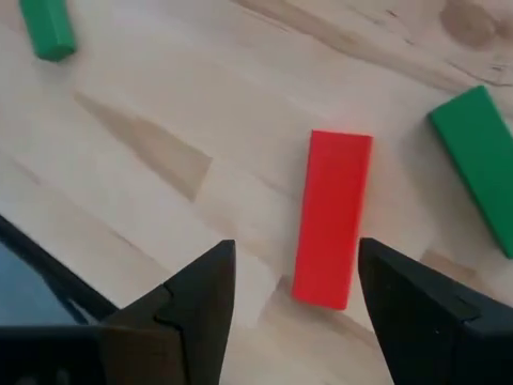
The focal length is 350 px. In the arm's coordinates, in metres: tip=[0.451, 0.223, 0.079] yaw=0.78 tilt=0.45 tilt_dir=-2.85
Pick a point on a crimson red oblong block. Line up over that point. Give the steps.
Crimson red oblong block: pixel (331, 218)
Spot straight below the gripper: (345, 209)
Error right in the image ≈ -0.006 m
Error up in the image ≈ -0.005 m
Image right, in the arm's axes = (cos(yaw), sin(yaw)) = (cos(0.78), sin(0.78)) = (0.711, 0.703)
Image up, in the arm's axes = (-sin(yaw), cos(yaw)) = (-0.703, 0.711)
Move = error right * image right + error up * image up = -0.006 * (0.711, 0.703) + (-0.005) * (-0.703, 0.711) = (-0.001, -0.008) m
Target = tip + move = (0.451, 0.223) + (-0.001, -0.008) = (0.450, 0.215) m
Distance to move = sqrt((-0.001)^2 + (-0.008)^2) = 0.008 m
Lined up to begin with (within 0.02 m)? 0.008 < 0.02, so yes
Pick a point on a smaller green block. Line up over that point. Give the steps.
Smaller green block: pixel (47, 26)
Spot straight below the gripper: (345, 209)
Error right in the image ≈ -0.196 m
Error up in the image ≈ 0.109 m
Image right, in the arm's axes = (cos(yaw), sin(yaw)) = (cos(0.78), sin(0.78)) = (0.711, 0.703)
Image up, in the arm's axes = (-sin(yaw), cos(yaw)) = (-0.703, 0.711)
Move = error right * image right + error up * image up = -0.196 * (0.711, 0.703) + 0.109 * (-0.703, 0.711) = (-0.216, -0.060) m
Target = tip + move = (0.451, 0.223) + (-0.216, -0.060) = (0.235, 0.163) m
Distance to move = sqrt((-0.216)^2 + (-0.060)^2) = 0.224 m
Lined up to begin with (within 0.02 m)? 0.224 >= 0.02, so no
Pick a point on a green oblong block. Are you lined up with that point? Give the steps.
Green oblong block: pixel (498, 170)
Spot straight below the gripper: (345, 209)
Error right in the image ≈ 0.066 m
Error up in the image ≈ 0.022 m
Image right, in the arm's axes = (cos(yaw), sin(yaw)) = (cos(0.78), sin(0.78)) = (0.711, 0.703)
Image up, in the arm's axes = (-sin(yaw), cos(yaw)) = (-0.703, 0.711)
Move = error right * image right + error up * image up = 0.066 * (0.711, 0.703) + 0.022 * (-0.703, 0.711) = (0.031, 0.062) m
Target = tip + move = (0.451, 0.223) + (0.031, 0.062) = (0.482, 0.285) m
Distance to move = sqrt(0.031^2 + 0.062^2) = 0.069 m
Lined up (within 0.02 m)? 0.069 >= 0.02, so no
